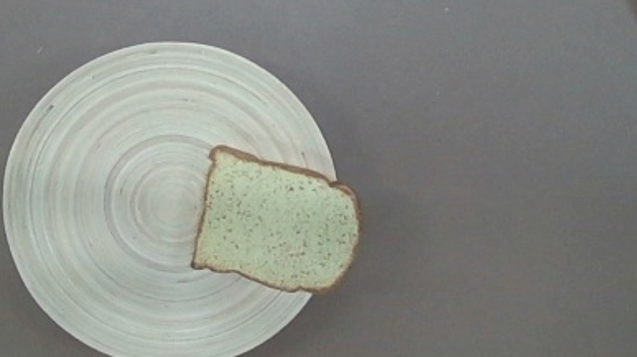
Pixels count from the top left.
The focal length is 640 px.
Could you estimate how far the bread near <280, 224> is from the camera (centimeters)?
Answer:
About 56.2 centimeters from the camera.
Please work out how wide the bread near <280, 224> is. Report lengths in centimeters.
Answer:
Just about 13.8 centimeters.
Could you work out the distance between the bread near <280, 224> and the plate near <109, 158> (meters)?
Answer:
Roughly 0.167 meters in a straight line.
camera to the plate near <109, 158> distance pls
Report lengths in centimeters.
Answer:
That's 58.6 centimeters.
